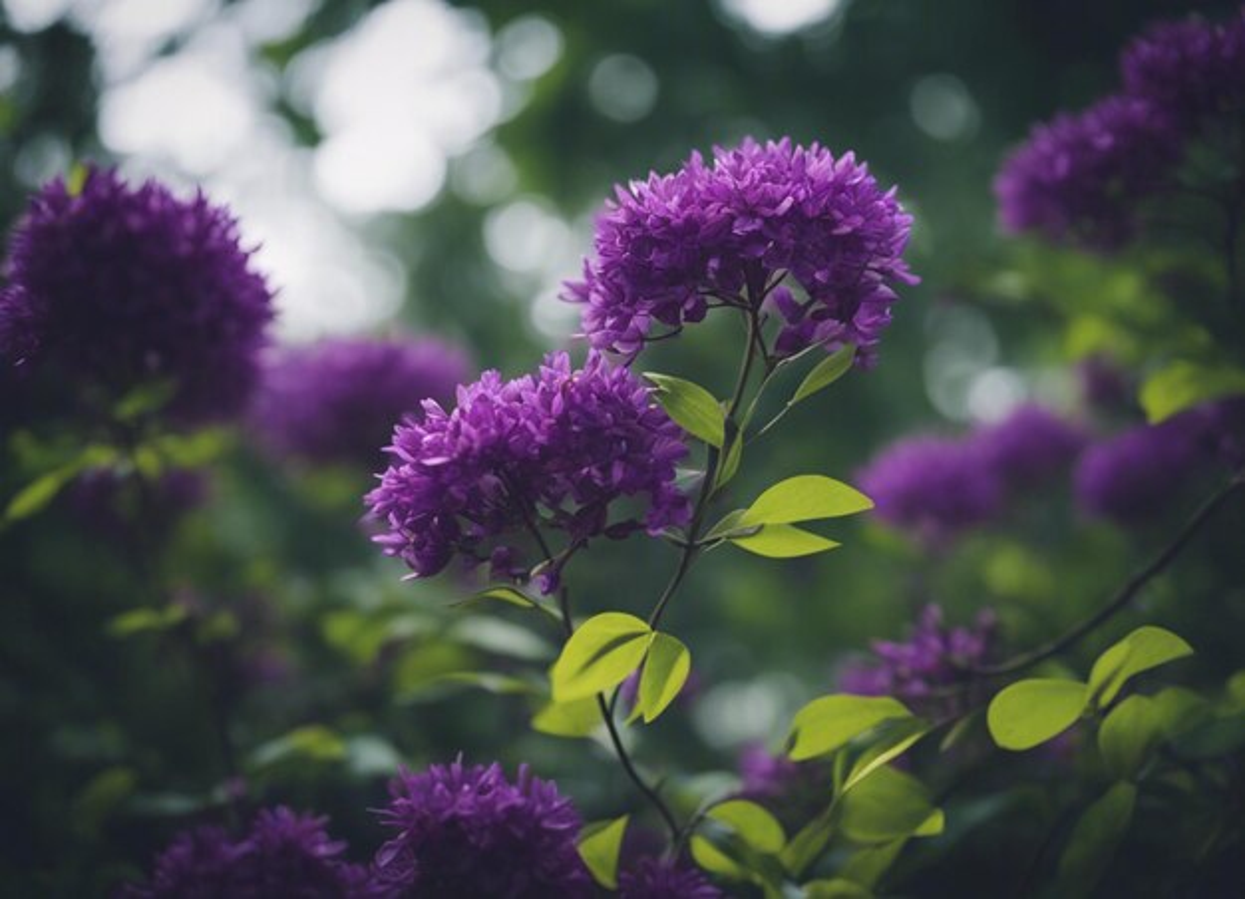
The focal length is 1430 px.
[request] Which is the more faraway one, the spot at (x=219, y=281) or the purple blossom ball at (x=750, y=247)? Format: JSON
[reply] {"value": "spot at (x=219, y=281)"}
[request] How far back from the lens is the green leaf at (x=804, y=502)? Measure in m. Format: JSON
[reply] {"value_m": 0.420}
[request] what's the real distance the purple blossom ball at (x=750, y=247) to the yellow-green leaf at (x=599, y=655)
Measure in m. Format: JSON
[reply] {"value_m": 0.127}
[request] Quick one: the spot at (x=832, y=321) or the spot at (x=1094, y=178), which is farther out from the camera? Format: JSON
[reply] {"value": "spot at (x=1094, y=178)"}
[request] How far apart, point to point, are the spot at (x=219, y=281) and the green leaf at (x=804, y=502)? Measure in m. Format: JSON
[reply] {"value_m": 0.245}
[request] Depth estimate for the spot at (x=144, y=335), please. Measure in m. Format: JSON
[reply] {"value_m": 0.525}
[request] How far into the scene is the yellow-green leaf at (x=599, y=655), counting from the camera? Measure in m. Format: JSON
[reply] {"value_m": 0.413}
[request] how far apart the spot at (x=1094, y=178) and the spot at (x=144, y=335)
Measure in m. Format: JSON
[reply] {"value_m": 0.370}
